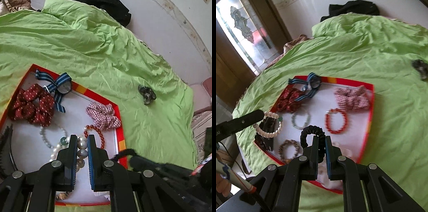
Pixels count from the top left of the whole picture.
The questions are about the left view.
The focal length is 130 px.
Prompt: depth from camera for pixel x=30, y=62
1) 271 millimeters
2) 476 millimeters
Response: 1) 271 millimeters

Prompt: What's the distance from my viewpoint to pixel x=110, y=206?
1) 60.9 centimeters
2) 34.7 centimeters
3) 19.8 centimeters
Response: 3) 19.8 centimeters

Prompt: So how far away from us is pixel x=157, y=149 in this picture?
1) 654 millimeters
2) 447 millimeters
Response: 2) 447 millimeters

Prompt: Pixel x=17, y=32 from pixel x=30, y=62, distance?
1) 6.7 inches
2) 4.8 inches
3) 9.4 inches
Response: 1) 6.7 inches

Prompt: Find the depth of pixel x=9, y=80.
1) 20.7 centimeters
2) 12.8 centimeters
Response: 1) 20.7 centimeters

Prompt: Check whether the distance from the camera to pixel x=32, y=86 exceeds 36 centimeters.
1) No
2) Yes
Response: 1) No

